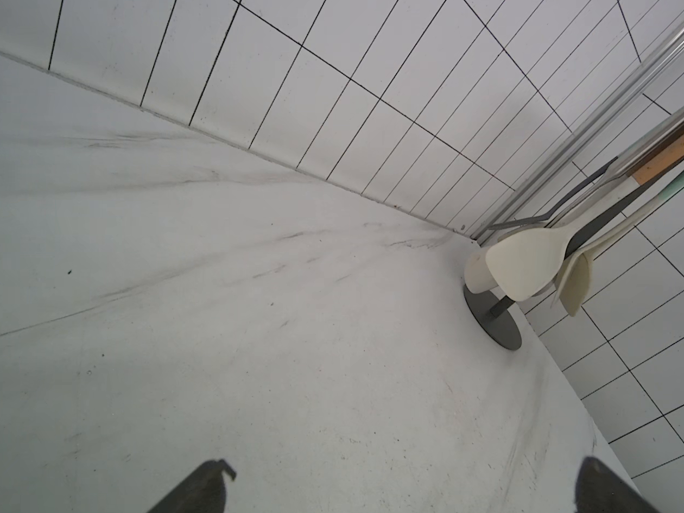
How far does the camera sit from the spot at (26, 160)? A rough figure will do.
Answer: 298 mm
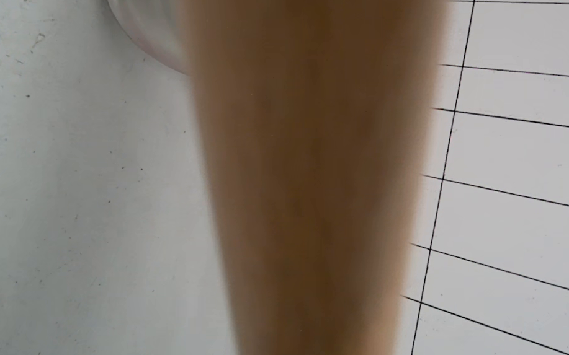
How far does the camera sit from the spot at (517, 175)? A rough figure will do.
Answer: 447 mm
